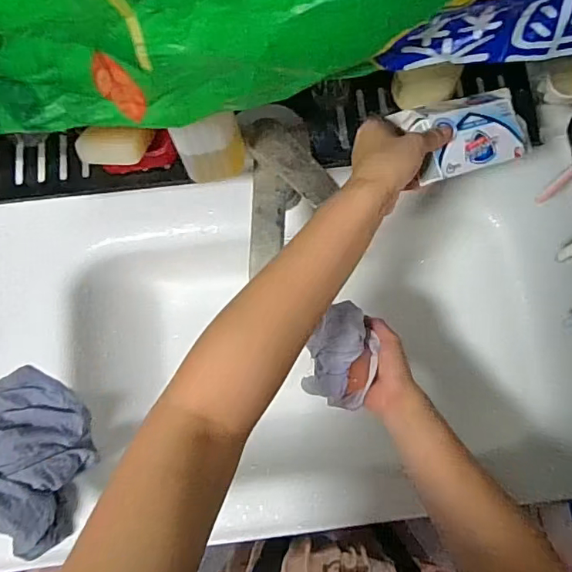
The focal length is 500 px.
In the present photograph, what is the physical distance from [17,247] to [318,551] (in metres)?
0.55

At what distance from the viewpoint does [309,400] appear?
0.65 meters

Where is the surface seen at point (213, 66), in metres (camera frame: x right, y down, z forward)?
(-0.042, -0.128, 0.292)

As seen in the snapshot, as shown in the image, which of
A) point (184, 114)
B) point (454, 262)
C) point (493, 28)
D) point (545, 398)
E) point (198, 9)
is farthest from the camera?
point (454, 262)

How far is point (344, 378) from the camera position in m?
0.54

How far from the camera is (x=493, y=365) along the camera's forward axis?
2.219 ft

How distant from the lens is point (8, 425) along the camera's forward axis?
604 mm

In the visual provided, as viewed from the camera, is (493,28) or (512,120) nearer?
(493,28)

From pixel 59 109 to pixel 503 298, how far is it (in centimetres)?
57.0

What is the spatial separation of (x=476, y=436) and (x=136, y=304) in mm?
528

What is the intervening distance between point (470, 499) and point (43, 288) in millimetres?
621

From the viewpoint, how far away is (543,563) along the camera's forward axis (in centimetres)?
38.4

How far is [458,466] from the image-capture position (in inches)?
17.87

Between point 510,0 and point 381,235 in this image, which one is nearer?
point 510,0

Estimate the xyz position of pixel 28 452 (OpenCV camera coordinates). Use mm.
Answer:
(-297, 193, 603)

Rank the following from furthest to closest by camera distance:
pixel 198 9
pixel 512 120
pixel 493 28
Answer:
pixel 512 120
pixel 493 28
pixel 198 9

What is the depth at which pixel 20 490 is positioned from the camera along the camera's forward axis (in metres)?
0.57

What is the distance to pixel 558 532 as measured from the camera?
0.59 meters

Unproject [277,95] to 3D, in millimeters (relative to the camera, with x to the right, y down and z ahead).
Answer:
(-5, -122, 317)

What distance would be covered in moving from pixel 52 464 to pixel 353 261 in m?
0.44

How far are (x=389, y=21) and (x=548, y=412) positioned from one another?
540mm

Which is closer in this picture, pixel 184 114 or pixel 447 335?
pixel 184 114

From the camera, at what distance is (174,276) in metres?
0.80
